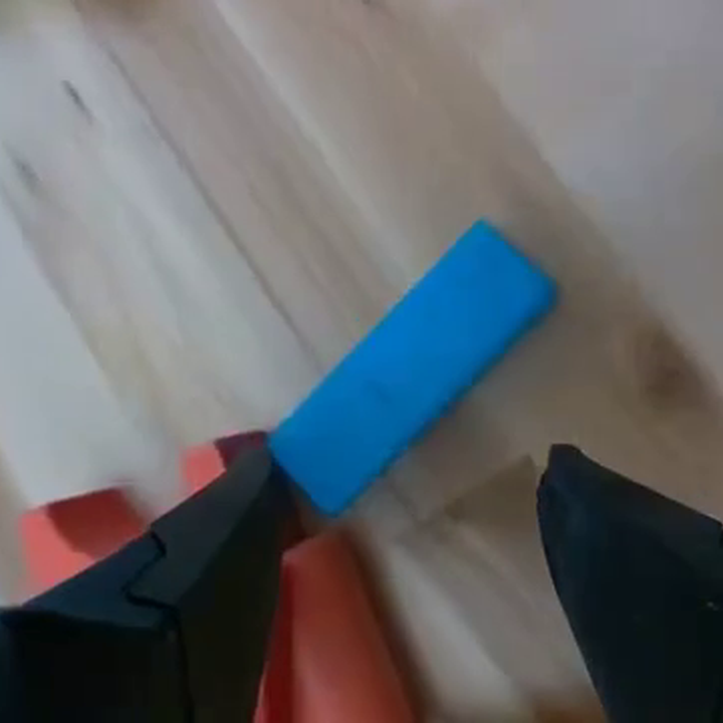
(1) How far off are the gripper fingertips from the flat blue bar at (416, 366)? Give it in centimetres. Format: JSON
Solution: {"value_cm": 4.3}
